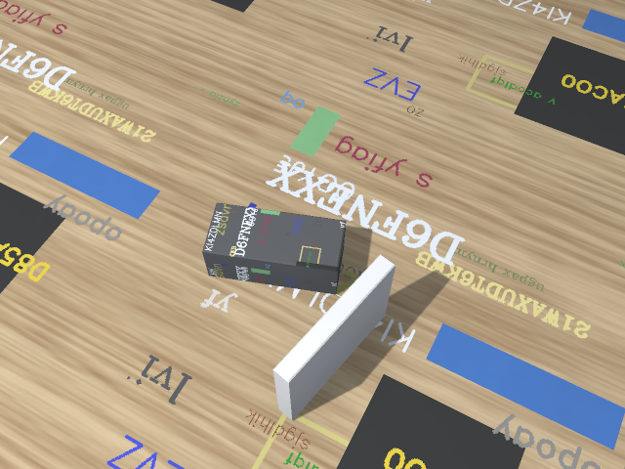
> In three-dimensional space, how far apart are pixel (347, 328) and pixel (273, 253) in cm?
7.7
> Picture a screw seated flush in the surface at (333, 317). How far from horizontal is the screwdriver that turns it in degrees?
90
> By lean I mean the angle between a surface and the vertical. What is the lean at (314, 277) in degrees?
0
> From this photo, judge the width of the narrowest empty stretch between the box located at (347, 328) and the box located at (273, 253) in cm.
2.3
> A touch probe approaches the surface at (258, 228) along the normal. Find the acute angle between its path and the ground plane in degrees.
90
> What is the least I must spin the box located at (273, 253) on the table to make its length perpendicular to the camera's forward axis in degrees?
9
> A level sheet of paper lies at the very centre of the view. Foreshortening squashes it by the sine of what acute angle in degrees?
58
